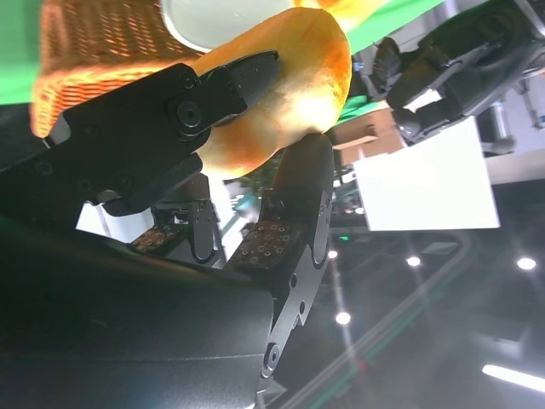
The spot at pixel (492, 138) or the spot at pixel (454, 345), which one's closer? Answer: the spot at pixel (492, 138)
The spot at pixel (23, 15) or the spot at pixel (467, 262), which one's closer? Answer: the spot at pixel (23, 15)
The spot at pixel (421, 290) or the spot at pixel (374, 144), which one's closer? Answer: the spot at pixel (374, 144)
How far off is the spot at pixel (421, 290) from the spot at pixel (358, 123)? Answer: approximately 2.54 m
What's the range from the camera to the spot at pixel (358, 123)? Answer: approximately 2.34 m
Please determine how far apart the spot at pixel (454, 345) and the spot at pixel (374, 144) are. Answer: approximately 2.07 m
